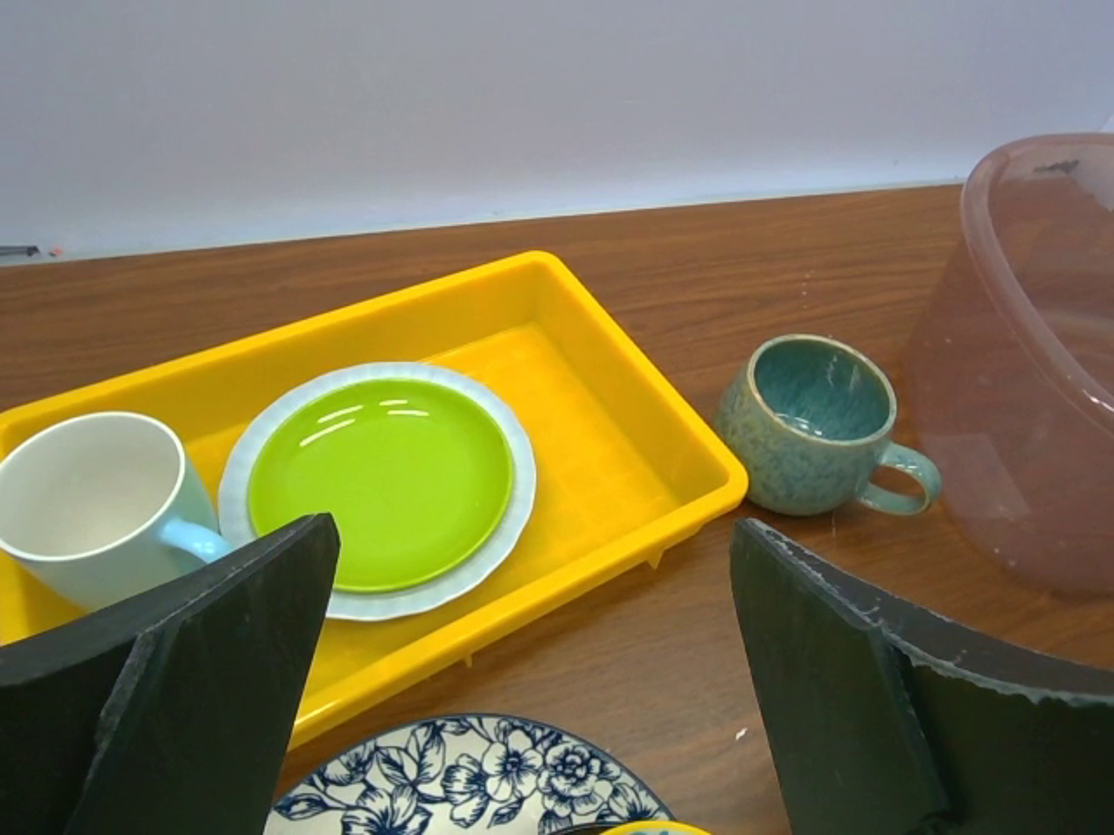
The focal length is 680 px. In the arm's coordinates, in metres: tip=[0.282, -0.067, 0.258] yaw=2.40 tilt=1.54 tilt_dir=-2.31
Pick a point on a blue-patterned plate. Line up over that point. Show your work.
Blue-patterned plate: pixel (470, 773)
Spot straight below the gripper: (516, 766)
Error right in the image ≈ -0.019 m
Error up in the image ≈ -0.003 m
Image right, in the arm's axes = (cos(yaw), sin(yaw)) = (cos(2.40), sin(2.40)) = (-0.737, 0.675)
Image up, in the arm's axes = (-sin(yaw), cos(yaw)) = (-0.675, -0.737)
Move = error right × image right + error up × image up = -0.019 × (-0.737, 0.675) + (-0.003) × (-0.675, -0.737) = (0.016, -0.011) m
Target = tip + move = (0.282, -0.067) + (0.016, -0.011) = (0.298, -0.078) m
Distance to move = √(0.016² + (-0.011)²) = 0.019 m
Already lined up (within 0.02 m)? 0.019 < 0.02, so yes
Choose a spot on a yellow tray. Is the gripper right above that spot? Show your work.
Yellow tray: pixel (636, 470)
Spot straight below the gripper: (516, 766)
Error right in the image ≈ 0.075 m
Error up in the image ≈ 0.198 m
Image right, in the arm's axes = (cos(yaw), sin(yaw)) = (cos(2.40), sin(2.40)) = (-0.737, 0.675)
Image up, in the arm's axes = (-sin(yaw), cos(yaw)) = (-0.675, -0.737)
Move = error right × image right + error up × image up = 0.075 × (-0.737, 0.675) + 0.198 × (-0.675, -0.737) = (-0.189, -0.095) m
Target = tip + move = (0.282, -0.067) + (-0.189, -0.095) = (0.093, -0.162) m
Distance to move = √((-0.189)² + (-0.095)²) = 0.212 m
Lined up (within 0.02 m)? 0.212 ≥ 0.02, so no
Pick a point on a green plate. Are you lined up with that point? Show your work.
Green plate: pixel (404, 460)
Spot straight below the gripper: (516, 766)
Error right in the image ≈ -0.077 m
Error up in the image ≈ 0.182 m
Image right, in the arm's axes = (cos(yaw), sin(yaw)) = (cos(2.40), sin(2.40)) = (-0.737, 0.675)
Image up, in the arm's axes = (-sin(yaw), cos(yaw)) = (-0.675, -0.737)
Move = error right × image right + error up × image up = -0.077 × (-0.737, 0.675) + 0.182 × (-0.675, -0.737) = (-0.066, -0.186) m
Target = tip + move = (0.282, -0.067) + (-0.066, -0.186) = (0.216, -0.253) m
Distance to move = √((-0.066)² + (-0.186)²) = 0.197 m
Lined up (within 0.02 m)? 0.197 ≥ 0.02, so no
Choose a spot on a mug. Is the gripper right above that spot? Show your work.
Mug: pixel (107, 512)
Spot straight below the gripper: (516, 766)
Error right in the image ≈ -0.215 m
Error up in the image ≈ 0.111 m
Image right, in the arm's axes = (cos(yaw), sin(yaw)) = (cos(2.40), sin(2.40)) = (-0.737, 0.675)
Image up, in the arm's axes = (-sin(yaw), cos(yaw)) = (-0.675, -0.737)
Move = error right × image right + error up × image up = -0.215 × (-0.737, 0.675) + 0.111 × (-0.675, -0.737) = (0.084, -0.227) m
Target = tip + move = (0.282, -0.067) + (0.084, -0.227) = (0.366, -0.294) m
Distance to move = √(0.084² + (-0.227)²) = 0.242 m
Lined up (within 0.02 m)? 0.242 ≥ 0.02, so no
